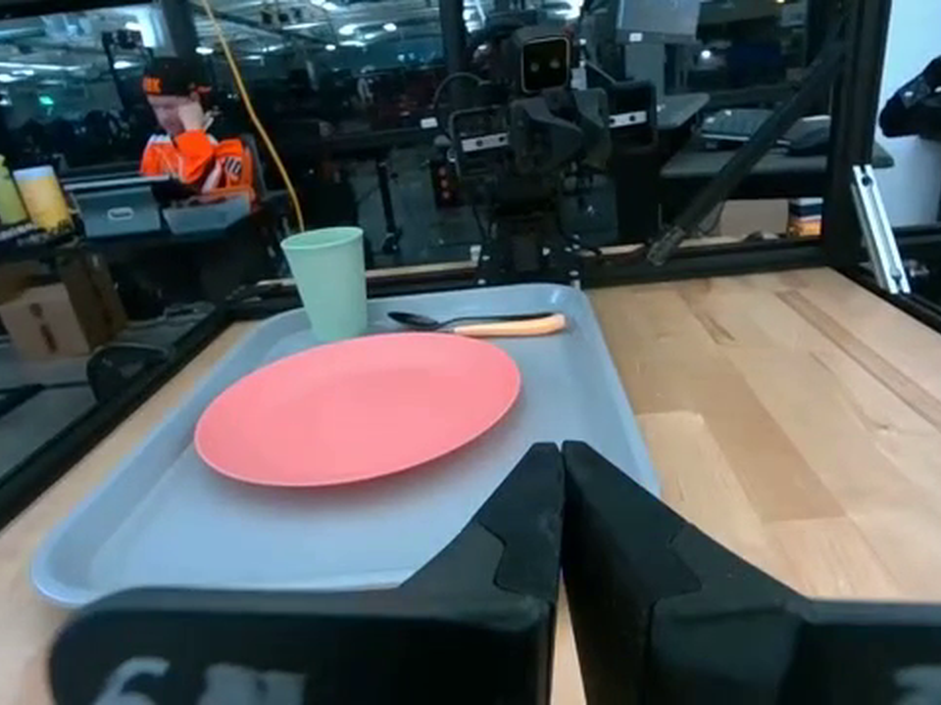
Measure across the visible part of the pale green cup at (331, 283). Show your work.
Physical span ≈ 6.4 cm
Edges: (298, 289), (362, 279)
Span in pixels = √((362 - 298)² + (289 - 279)²) = 65 px
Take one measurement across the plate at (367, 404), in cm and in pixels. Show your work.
Physical span ≈ 23.9 cm
Edges: (194, 442), (519, 377)
Span in pixels = √((519 - 194)² + (442 - 377)²) = 331 px
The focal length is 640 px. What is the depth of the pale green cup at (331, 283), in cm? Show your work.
Depth = focal length × physical span / span in pixels = 640 × 6.4 / 65 = 63.0 cm
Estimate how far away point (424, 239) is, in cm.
333.9
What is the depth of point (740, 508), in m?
0.361
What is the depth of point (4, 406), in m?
2.668
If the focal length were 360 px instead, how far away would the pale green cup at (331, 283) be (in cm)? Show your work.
Depth = focal length × physical span / span in pixels = 360 × 6.4 / 65 = 35.4 cm
